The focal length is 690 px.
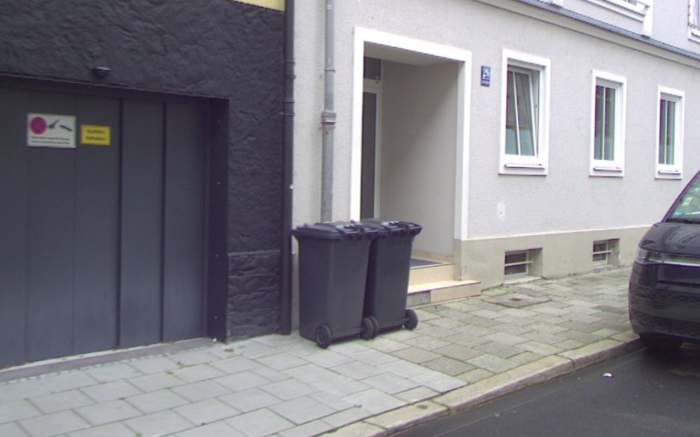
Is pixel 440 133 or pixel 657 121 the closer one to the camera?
pixel 440 133

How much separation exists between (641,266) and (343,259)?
8.93 feet

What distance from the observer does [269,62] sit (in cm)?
638

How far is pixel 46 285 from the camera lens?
5437 mm

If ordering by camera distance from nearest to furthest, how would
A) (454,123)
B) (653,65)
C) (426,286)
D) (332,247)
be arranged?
(332,247) < (426,286) < (454,123) < (653,65)

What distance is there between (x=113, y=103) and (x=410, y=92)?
455cm

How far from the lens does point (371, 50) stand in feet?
26.6

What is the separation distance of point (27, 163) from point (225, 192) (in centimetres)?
173

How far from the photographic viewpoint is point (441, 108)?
8.85m

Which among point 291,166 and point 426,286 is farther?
point 426,286

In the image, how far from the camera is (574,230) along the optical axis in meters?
10.4

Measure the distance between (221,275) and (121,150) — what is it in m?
1.42

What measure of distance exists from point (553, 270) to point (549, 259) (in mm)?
200

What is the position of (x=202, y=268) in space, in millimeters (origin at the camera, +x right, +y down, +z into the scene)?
(-1375, 449, 6342)

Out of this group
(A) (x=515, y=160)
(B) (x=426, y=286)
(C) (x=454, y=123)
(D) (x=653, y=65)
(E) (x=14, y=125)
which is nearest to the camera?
(E) (x=14, y=125)

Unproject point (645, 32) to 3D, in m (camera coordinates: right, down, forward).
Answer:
(4.98, -3.05, 11.82)

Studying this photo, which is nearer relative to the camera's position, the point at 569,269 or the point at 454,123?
the point at 454,123

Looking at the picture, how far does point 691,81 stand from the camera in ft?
43.5

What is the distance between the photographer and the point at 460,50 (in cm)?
837

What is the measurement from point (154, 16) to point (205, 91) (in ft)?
2.54

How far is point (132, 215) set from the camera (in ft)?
19.4

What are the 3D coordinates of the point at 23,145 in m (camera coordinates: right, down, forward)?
(-2.54, -0.55, 5.17)

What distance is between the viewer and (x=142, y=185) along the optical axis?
19.4 feet
